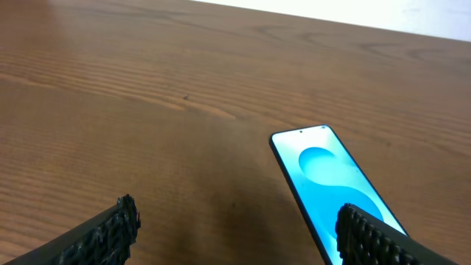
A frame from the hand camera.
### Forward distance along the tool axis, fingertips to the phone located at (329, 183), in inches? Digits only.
4.2

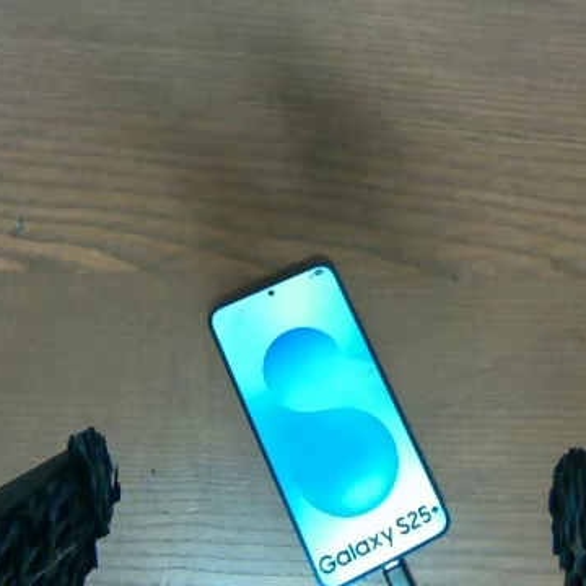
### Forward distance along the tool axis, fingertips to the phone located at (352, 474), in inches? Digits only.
5.3

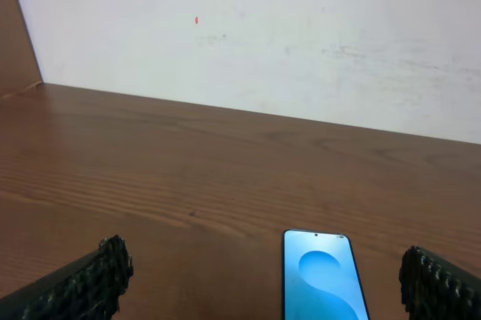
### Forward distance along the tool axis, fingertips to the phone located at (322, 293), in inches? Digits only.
4.3

